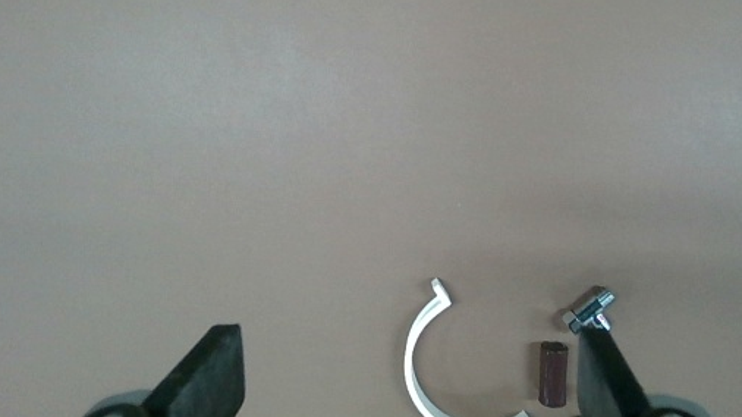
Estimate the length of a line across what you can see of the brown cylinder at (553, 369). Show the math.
Real size ≈ 6.7 cm
Opposite edges: (552, 407), (554, 342)
Size in the image = sqrt((554 - 552)^2 + (407 - 342)^2) = 65 px
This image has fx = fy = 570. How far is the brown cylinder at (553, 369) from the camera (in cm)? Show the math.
Distance = focal length * real size / size in the image = 570 * 6.7 / 65 = 58.8 cm
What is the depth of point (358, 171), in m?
0.612
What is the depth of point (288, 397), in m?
0.614
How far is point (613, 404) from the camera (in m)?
0.117
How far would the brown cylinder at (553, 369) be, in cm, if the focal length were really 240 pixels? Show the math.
Distance = focal length * real size / size in the image = 240 * 6.7 / 65 = 24.7 cm
